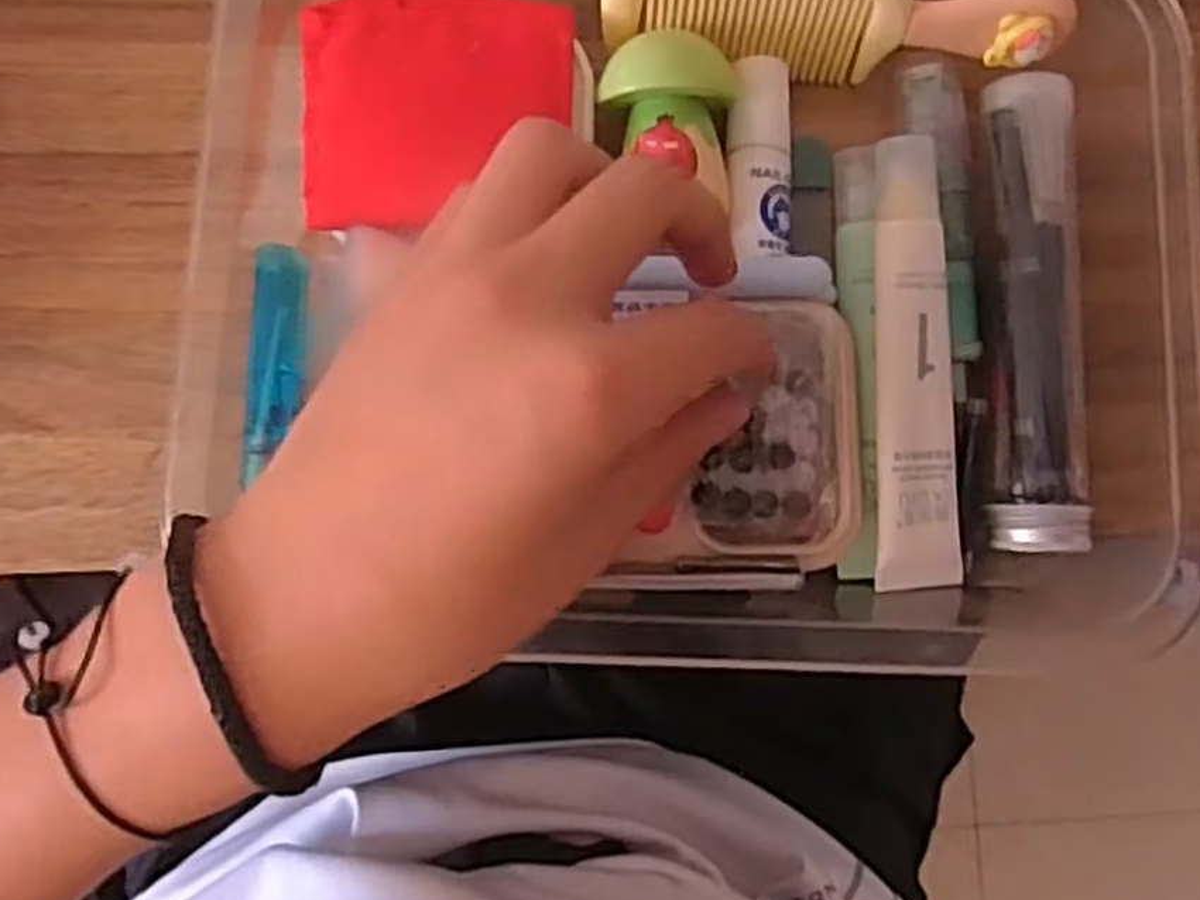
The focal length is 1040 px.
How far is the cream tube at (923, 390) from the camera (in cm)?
29.0
